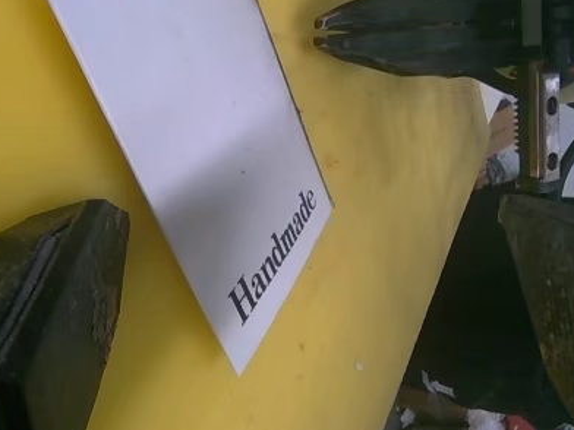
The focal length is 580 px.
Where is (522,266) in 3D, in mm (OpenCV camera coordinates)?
(39, 9, 99)

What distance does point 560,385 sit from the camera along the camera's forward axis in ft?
0.291

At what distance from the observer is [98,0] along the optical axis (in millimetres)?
95

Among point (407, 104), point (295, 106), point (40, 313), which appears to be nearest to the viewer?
point (40, 313)

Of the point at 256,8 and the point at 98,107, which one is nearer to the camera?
the point at 98,107

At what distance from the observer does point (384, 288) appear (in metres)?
0.217

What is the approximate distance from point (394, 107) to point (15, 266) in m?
0.194

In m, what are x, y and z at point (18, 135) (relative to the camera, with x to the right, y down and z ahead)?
(-0.041, -0.012, 0.085)

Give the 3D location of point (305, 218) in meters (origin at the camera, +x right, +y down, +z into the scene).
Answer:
(0.005, 0.001, 0.156)

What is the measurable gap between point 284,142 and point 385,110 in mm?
93

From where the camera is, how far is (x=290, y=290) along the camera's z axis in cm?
14.6

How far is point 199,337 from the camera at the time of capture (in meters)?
0.118

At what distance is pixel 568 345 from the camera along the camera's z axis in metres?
0.084

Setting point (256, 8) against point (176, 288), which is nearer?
point (176, 288)

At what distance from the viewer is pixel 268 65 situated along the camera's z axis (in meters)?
0.146

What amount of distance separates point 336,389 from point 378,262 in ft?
0.179

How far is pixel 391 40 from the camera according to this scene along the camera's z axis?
0.169m

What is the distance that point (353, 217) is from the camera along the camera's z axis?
0.193m

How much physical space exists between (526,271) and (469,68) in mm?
108

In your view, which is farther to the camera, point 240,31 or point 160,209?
point 240,31

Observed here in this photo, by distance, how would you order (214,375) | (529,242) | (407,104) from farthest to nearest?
(407,104)
(214,375)
(529,242)

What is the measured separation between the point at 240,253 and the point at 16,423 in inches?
2.73

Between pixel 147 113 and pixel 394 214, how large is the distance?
145mm
